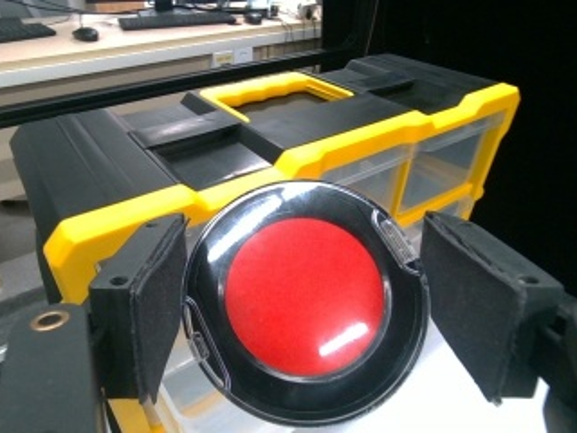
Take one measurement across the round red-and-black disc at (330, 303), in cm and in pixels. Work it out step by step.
Actual size ~ 5.1 cm
Endpoints: (188, 303), (428, 303)
Size in pixels = 428 - 188 = 240 px
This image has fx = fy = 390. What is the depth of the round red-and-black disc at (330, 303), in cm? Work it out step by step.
Distance = focal length * actual size / size in pixels = 390 * 5.1 / 240 = 8.3 cm
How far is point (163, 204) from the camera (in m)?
0.190
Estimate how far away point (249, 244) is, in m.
0.087
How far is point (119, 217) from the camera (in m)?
0.181
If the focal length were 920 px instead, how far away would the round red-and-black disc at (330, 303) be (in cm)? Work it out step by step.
Distance = focal length * actual size / size in pixels = 920 * 5.1 / 240 = 19.6 cm
